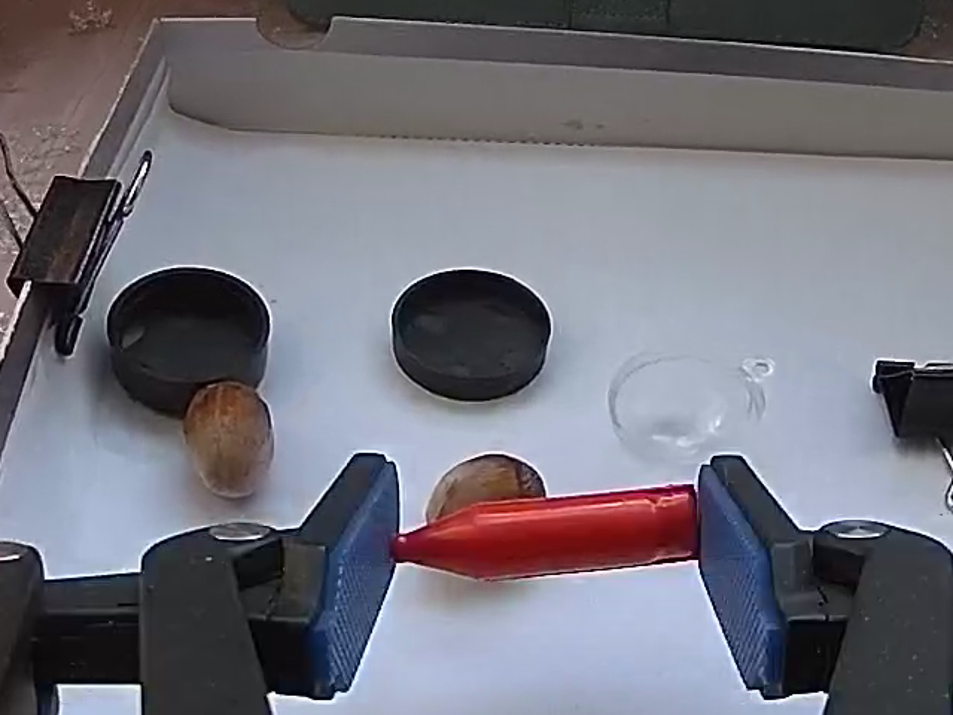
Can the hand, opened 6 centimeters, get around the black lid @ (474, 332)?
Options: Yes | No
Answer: Yes
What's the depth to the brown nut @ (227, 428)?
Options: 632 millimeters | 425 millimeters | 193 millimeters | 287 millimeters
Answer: 193 millimeters
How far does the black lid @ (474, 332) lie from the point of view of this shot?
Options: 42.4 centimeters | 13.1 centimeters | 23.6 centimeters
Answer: 23.6 centimeters
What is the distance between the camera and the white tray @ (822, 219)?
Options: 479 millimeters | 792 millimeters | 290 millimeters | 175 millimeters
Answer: 290 millimeters
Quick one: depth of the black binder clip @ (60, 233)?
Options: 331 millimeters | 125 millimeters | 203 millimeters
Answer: 203 millimeters
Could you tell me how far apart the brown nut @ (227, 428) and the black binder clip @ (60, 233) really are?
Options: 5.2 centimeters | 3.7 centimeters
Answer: 5.2 centimeters
